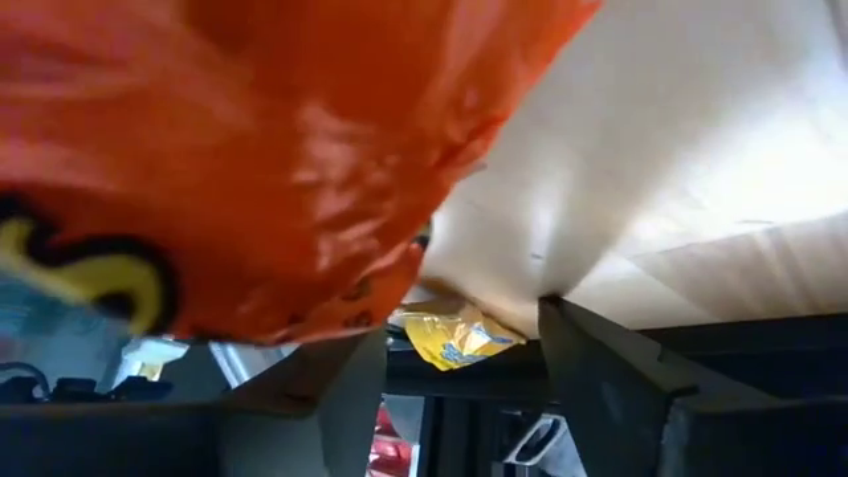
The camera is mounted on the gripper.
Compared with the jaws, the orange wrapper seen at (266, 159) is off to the left.
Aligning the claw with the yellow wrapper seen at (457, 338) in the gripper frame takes 0 cm to the left and 1 cm down.
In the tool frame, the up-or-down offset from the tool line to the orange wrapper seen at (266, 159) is 5 cm up.
